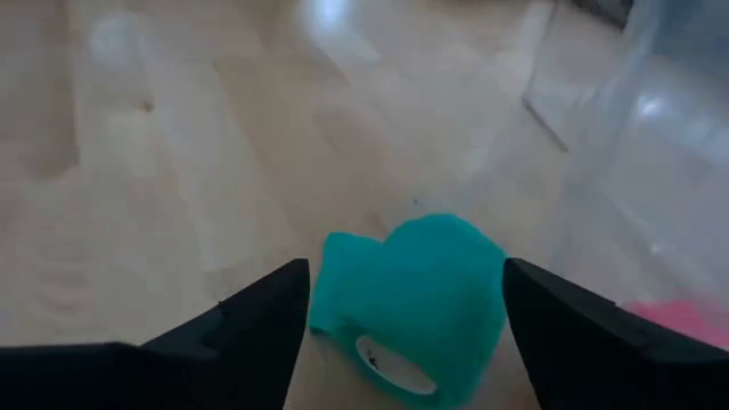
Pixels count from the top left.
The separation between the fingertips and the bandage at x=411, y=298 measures 2.2 cm.
